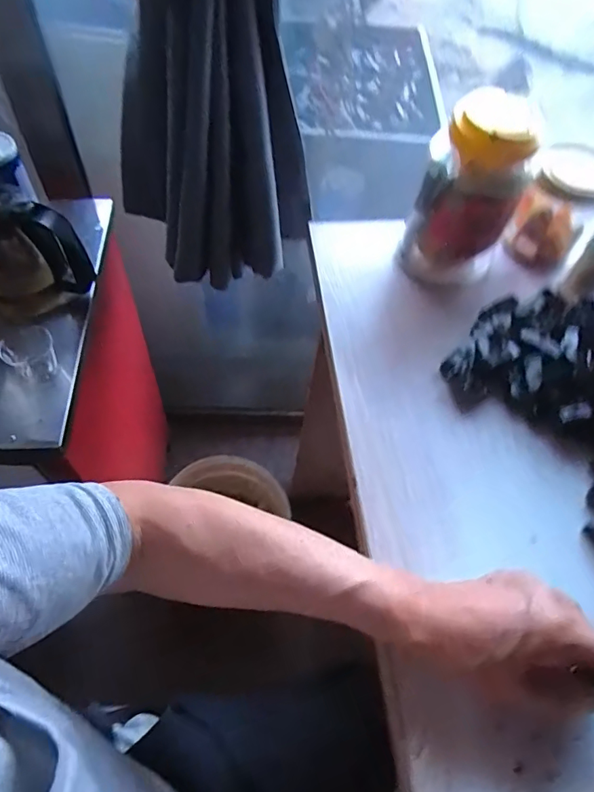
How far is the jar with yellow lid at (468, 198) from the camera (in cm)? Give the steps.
Endpoints: (500, 88), (440, 285)
Real span ≈ 22.6 cm
Apparent span = sqrt((500 - 440)^2 + (285 - 88)^2) = 206 px
Focal length ≈ 490 px
Depth = focal length * real span / apparent span = 490 * 22.6 / 206 = 53.8 cm
